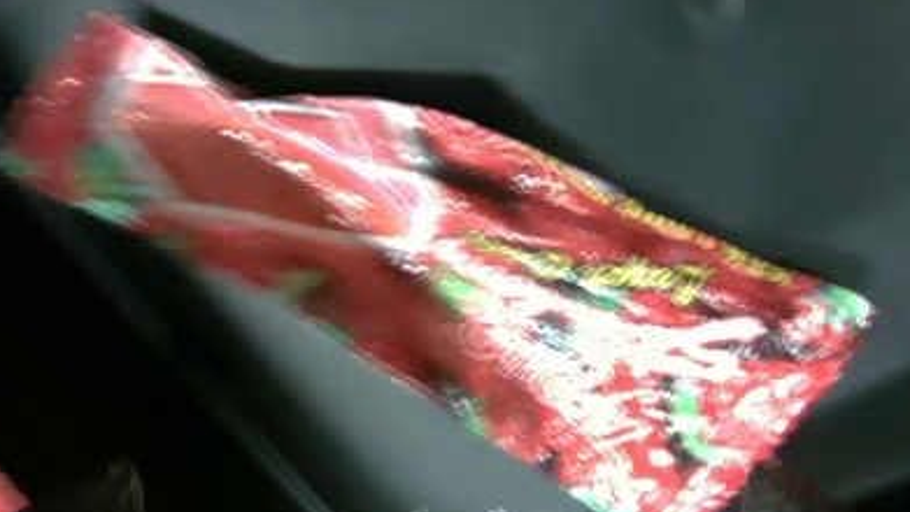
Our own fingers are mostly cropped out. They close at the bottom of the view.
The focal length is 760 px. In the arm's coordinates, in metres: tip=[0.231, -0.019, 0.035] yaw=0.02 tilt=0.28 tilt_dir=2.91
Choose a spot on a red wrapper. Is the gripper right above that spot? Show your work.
Red wrapper: pixel (629, 350)
Going straight down, the gripper lands at: (496, 354)
Error right in the picture: about 0.021 m
Error up in the picture: about 0.004 m
Picture right, in the arm's axes = (cos(yaw), sin(yaw)) = (cos(0.02), sin(0.02)) = (1.000, 0.020)
Picture up, in the arm's axes = (-sin(yaw), cos(yaw)) = (-0.020, 1.000)
Move = error right * picture right + error up * picture up = 0.021 * (1.000, 0.020) + 0.004 * (-0.020, 1.000) = (0.021, 0.004) m
Target = tip + move = (0.231, -0.019) + (0.021, 0.004) = (0.252, -0.015) m
Length of the move = sqrt(0.021^2 + 0.004^2) = 0.021 m
Lined up (within 0.02 m)? 0.021 >= 0.02, so no
